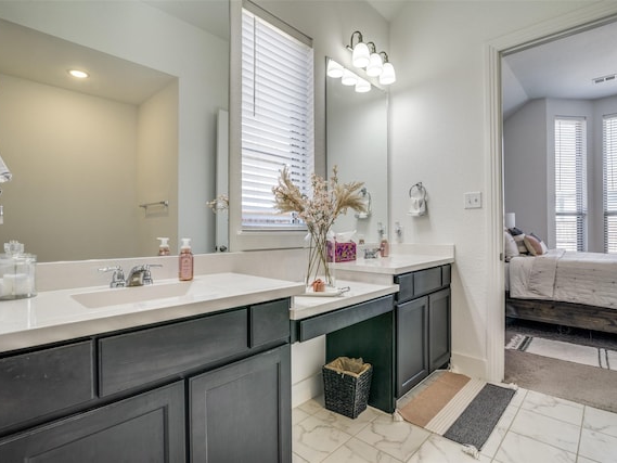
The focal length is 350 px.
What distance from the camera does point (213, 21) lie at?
5.43ft

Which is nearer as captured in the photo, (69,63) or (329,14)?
(69,63)

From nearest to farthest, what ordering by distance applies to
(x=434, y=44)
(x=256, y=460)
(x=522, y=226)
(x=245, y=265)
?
(x=256, y=460) → (x=245, y=265) → (x=434, y=44) → (x=522, y=226)

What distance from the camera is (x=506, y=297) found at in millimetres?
3533

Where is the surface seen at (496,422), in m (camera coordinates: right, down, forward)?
(0.99, 1.00, 1.81)

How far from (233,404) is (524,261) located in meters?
3.34

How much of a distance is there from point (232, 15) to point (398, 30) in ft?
5.27

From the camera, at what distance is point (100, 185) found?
52.9 inches

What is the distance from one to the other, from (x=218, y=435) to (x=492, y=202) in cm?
209

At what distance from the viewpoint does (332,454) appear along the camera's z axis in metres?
1.58

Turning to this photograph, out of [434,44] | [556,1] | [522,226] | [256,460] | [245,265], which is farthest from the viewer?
[522,226]

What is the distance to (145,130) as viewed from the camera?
143 centimetres

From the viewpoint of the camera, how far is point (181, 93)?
61.0 inches

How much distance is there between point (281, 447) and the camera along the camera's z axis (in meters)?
1.21

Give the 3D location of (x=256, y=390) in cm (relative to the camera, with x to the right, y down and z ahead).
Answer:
(-17, 52, 113)

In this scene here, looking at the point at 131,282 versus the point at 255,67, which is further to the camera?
the point at 255,67

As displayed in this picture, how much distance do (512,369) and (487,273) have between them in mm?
763

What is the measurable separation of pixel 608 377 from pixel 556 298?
3.30 feet

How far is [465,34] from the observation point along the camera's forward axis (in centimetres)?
240

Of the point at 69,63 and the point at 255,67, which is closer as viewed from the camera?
the point at 69,63

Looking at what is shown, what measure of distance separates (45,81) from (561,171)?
6.32 meters

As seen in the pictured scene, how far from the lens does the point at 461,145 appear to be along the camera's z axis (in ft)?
7.90

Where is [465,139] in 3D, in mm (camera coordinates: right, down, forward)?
(1094, -640, 2389)
